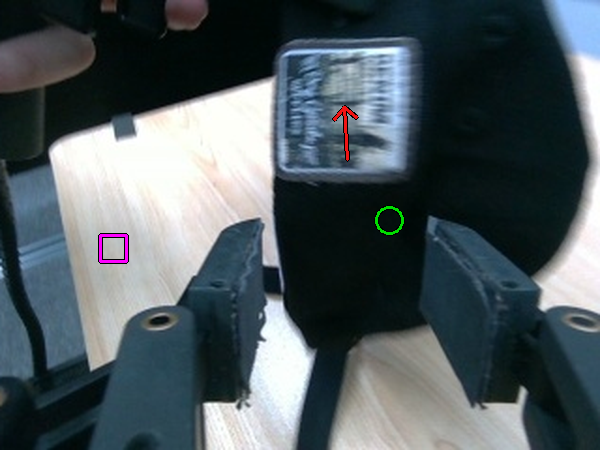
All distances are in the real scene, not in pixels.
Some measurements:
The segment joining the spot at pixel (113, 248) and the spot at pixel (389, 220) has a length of 23.4 cm.
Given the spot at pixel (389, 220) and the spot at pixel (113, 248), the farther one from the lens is the spot at pixel (113, 248).
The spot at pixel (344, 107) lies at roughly 10.6 cm from the camera.
